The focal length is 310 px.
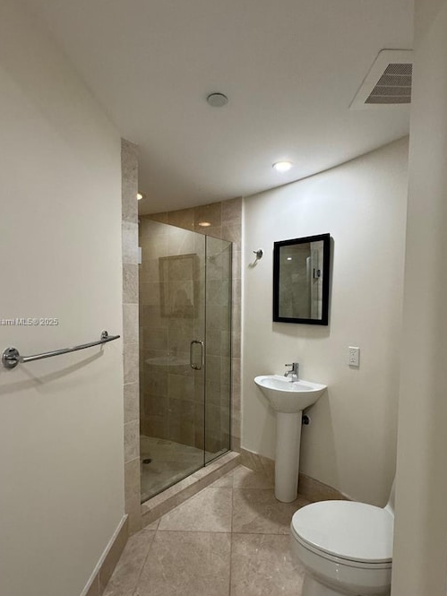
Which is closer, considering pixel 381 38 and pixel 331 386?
pixel 381 38

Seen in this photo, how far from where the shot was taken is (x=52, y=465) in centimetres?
105

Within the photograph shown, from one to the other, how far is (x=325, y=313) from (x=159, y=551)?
175 cm

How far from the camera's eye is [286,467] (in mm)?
2068

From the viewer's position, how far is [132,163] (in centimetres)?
183

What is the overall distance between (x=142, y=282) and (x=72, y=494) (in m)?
1.52

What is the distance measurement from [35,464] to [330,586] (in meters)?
1.22

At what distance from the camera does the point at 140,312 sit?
232 cm

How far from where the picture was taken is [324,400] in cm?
208

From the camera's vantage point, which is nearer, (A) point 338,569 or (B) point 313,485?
(A) point 338,569

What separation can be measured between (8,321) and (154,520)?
1.67 metres

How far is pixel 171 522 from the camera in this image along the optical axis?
1850mm

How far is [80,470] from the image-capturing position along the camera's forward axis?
4.04ft

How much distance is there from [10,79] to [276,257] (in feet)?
5.91

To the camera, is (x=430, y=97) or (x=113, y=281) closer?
(x=430, y=97)

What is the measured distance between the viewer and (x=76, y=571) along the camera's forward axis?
1.16 m

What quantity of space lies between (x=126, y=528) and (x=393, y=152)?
2619 mm

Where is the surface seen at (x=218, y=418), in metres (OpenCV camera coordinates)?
(-0.05, 1.09, 2.69)

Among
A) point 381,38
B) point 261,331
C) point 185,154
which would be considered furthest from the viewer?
point 261,331

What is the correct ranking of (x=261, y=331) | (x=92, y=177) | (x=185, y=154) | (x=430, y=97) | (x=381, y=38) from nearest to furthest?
(x=430, y=97)
(x=381, y=38)
(x=92, y=177)
(x=185, y=154)
(x=261, y=331)

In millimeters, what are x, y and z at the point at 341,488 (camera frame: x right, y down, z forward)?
(792, 1276, 1945)

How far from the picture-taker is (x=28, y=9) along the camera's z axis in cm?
104

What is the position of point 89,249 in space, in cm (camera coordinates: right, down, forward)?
(-58, -20, 137)
